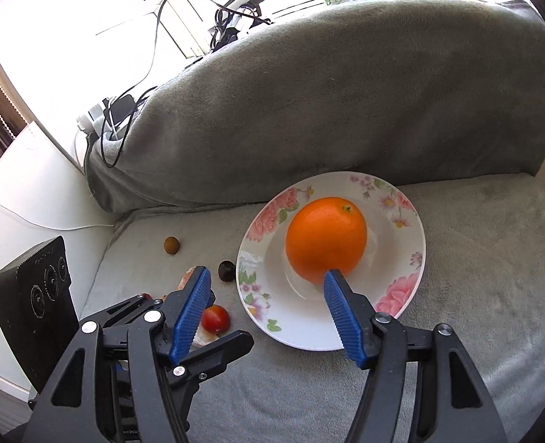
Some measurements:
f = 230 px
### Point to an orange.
(325, 239)

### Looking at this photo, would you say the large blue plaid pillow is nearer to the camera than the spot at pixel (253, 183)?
Not in this picture.

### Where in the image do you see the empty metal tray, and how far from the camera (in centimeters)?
Not in the image.

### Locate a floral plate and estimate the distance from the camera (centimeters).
(408, 287), 14.3 cm

